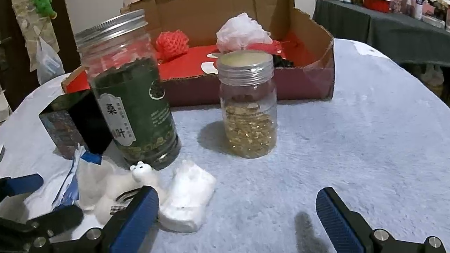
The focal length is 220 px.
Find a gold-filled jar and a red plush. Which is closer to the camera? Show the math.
Gold-filled jar: at (248, 91), depth: about 14.3 cm
Red plush: at (172, 45), depth: about 36.8 cm
Compare the depths: 14.3 < 36.8
Closer to the camera: gold-filled jar
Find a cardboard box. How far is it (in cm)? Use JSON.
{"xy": [198, 10], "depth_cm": 39.6}
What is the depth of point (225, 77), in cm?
14.2
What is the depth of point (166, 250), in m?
0.115
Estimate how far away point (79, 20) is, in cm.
118.9
